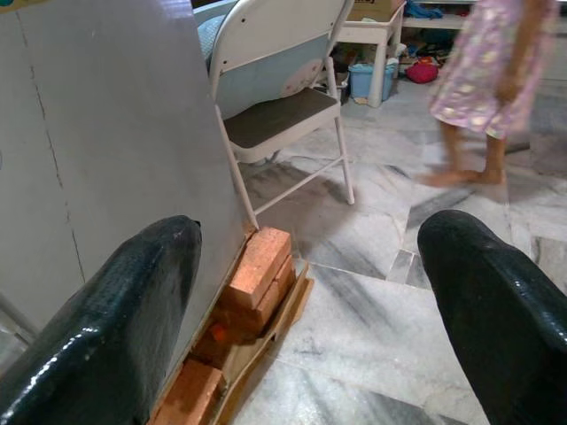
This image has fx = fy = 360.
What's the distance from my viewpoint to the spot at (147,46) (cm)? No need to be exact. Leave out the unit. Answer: 48
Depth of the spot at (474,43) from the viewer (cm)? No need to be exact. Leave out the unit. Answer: 106
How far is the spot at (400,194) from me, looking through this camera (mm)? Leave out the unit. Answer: 1307
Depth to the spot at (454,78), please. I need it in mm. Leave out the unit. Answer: 1136
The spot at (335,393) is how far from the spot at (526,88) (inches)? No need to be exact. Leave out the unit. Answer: 40
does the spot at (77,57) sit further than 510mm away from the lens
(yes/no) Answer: no
